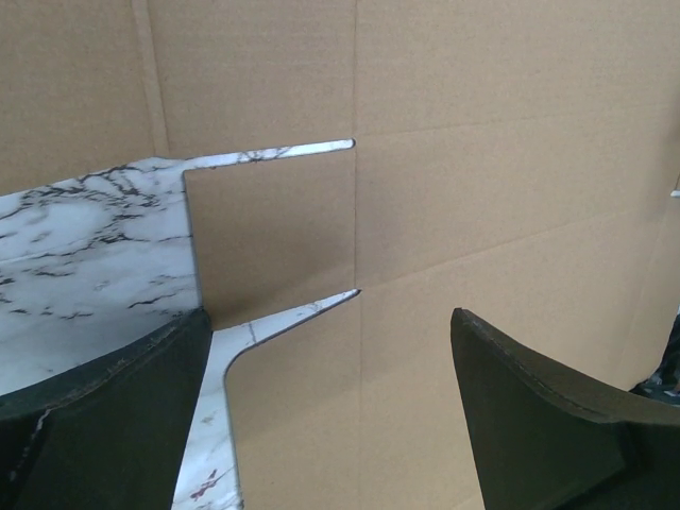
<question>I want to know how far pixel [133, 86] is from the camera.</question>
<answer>Roughly 118 mm</answer>
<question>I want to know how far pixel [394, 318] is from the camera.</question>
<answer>Roughly 203 mm</answer>
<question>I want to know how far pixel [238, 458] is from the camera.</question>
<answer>Roughly 185 mm</answer>
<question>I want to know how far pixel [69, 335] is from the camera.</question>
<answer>Roughly 132 mm</answer>
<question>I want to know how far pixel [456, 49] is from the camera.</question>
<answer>Roughly 166 mm</answer>
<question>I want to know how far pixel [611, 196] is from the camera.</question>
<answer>Roughly 262 mm</answer>
